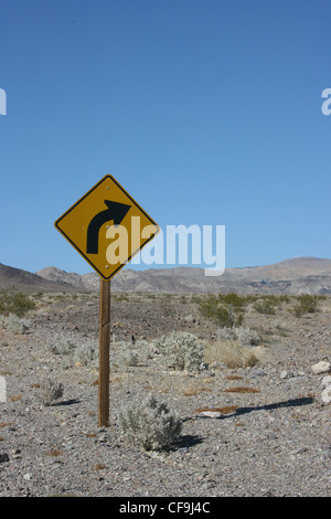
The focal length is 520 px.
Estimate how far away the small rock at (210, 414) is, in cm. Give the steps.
Edge pixels: (200, 413), (221, 415)
Actual size: about 33.0 cm
Size in pixels = sqrt((221 - 200)^2 + (415 - 413)^2) = 21 px
Depth = focal length * actual size / size in pixels = 520 * 33.0 / 21 = 817.1 cm
